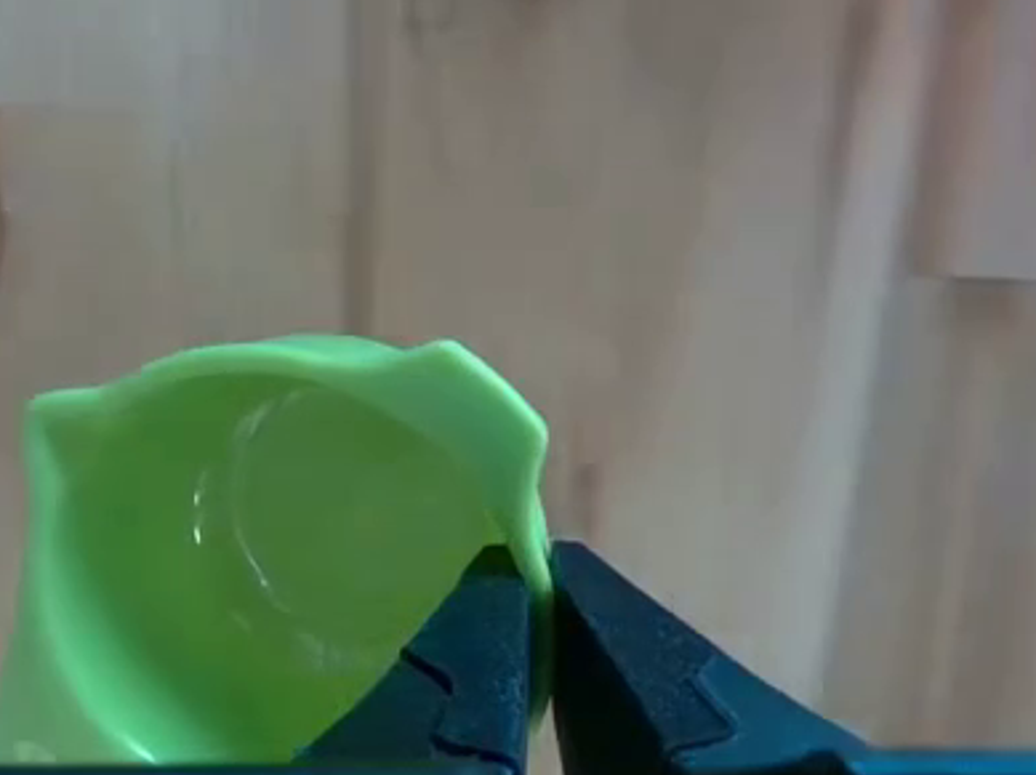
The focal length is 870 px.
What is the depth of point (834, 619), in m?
0.161
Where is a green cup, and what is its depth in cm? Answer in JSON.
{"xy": [283, 480], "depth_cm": 12.6}
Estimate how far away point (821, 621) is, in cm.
16.2
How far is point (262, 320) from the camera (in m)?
0.165
